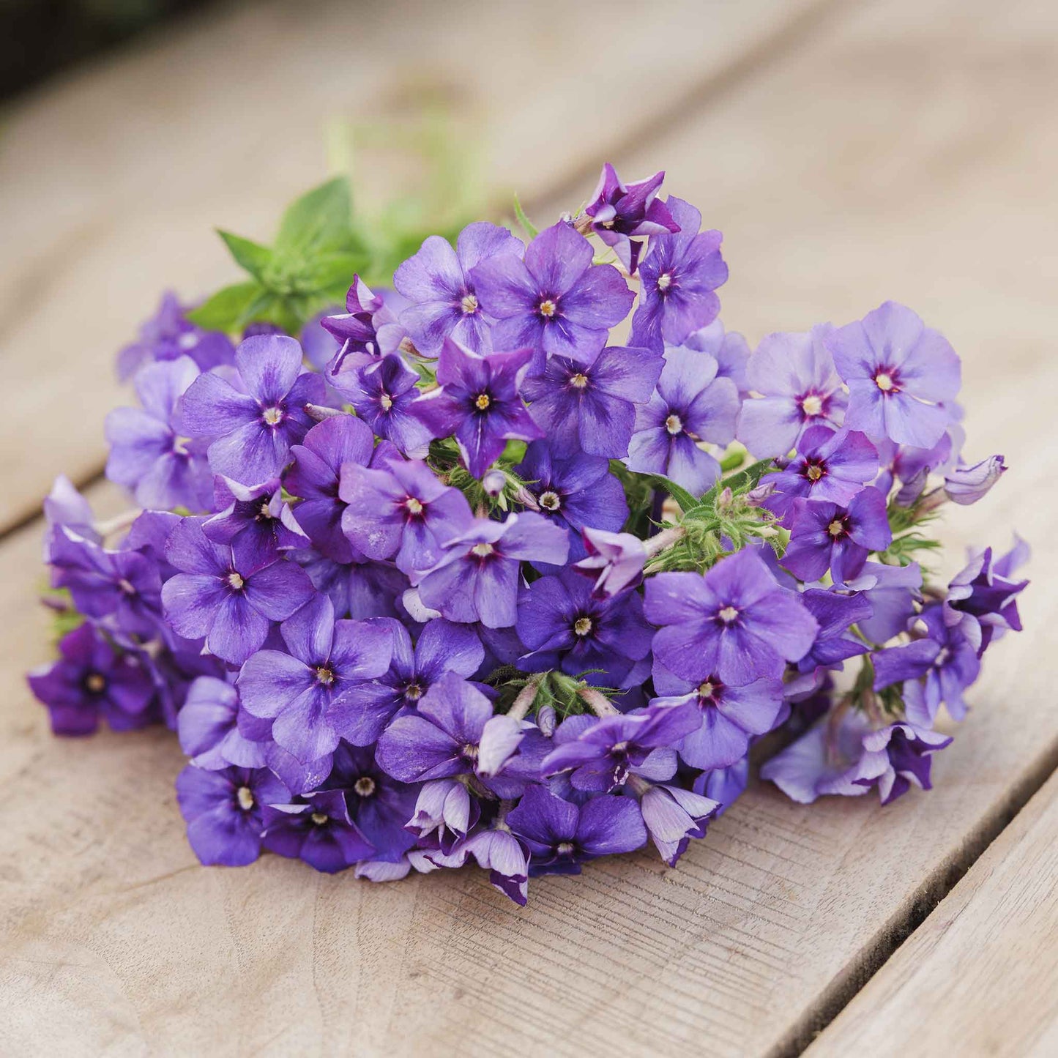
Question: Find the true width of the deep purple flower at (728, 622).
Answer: 0.024 m

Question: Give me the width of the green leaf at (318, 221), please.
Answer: 0.013 m

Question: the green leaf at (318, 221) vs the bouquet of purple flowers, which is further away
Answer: the green leaf

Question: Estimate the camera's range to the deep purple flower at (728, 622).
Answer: 0.292 m

